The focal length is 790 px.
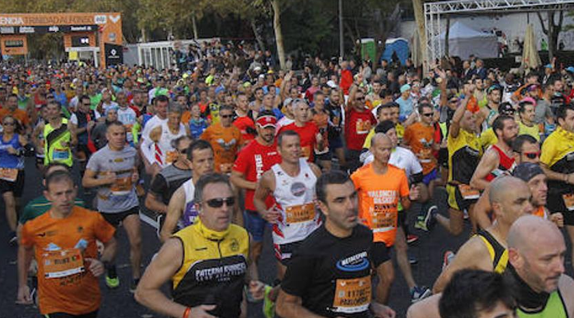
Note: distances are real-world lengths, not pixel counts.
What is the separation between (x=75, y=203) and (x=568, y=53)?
3507 cm

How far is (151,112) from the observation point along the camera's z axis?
1644cm

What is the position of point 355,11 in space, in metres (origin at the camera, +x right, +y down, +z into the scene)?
(4.32, -9.22, 49.92)

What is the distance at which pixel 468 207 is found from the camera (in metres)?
9.03

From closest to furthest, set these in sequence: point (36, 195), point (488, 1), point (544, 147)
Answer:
point (544, 147) → point (36, 195) → point (488, 1)

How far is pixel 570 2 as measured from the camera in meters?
23.4

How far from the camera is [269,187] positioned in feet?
23.9

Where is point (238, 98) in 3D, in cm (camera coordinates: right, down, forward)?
(-72, -92, 1236)

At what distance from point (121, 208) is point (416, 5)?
24024 millimetres

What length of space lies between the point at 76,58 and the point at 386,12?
32.0m

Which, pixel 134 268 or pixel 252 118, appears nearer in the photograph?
pixel 134 268

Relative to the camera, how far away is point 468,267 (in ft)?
12.6

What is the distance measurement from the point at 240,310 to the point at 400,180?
2955mm

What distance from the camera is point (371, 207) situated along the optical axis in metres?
7.23

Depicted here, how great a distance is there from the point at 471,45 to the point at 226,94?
2539cm

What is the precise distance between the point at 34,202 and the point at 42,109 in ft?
23.8

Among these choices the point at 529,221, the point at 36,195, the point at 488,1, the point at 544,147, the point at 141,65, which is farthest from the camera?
the point at 141,65

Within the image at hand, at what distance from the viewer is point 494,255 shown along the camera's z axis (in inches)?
151

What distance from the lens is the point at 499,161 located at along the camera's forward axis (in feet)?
25.5

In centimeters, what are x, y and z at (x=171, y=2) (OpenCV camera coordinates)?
(-689, -948, 4989)

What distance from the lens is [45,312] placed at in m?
5.69

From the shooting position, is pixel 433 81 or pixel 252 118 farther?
pixel 433 81
